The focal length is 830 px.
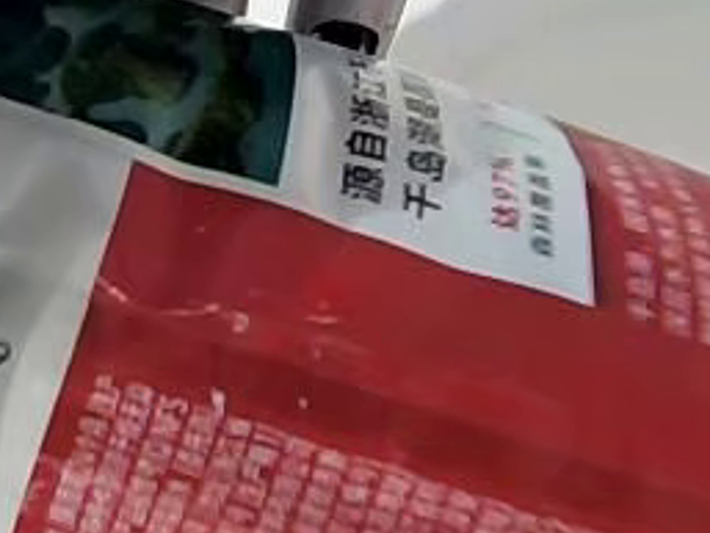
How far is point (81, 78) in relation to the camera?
89mm

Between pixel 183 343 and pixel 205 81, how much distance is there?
3.0 cm

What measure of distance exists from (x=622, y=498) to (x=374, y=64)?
0.174 ft

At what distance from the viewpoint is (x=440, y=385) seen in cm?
8.9

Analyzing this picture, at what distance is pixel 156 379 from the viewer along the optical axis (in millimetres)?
83

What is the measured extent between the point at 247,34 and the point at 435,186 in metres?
0.028

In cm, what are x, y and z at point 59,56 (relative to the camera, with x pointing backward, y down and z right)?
(-8.9, -2.4, -3.3)

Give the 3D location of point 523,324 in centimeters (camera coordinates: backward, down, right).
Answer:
(-9.5, 0.6, 1.6)

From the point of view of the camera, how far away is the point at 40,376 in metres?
0.079

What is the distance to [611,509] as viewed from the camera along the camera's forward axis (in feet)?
0.307

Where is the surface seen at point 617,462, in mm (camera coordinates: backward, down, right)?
(-94, 18, 24)

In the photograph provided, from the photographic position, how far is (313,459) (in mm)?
88

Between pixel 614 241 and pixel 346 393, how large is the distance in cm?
3.8

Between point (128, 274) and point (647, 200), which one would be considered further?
point (647, 200)

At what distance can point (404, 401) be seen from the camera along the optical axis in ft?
0.288

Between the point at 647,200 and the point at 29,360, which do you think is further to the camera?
the point at 647,200

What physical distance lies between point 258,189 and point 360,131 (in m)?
0.015

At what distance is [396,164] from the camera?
98mm

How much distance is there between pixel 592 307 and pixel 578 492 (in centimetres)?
1.9

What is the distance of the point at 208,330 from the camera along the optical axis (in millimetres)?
84
